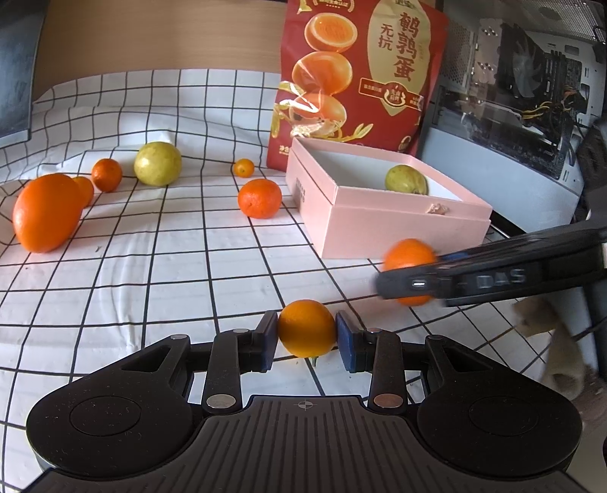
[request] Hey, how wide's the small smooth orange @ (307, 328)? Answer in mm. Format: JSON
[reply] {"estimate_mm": 29}
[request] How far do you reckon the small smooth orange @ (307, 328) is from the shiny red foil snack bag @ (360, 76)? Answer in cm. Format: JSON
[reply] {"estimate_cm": 38.5}
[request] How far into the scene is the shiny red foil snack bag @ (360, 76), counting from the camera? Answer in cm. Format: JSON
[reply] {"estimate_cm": 36.1}
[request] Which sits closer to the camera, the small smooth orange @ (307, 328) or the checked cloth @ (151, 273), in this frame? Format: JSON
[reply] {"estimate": "small smooth orange"}
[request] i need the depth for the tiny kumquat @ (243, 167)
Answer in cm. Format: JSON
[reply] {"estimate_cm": 39.0}
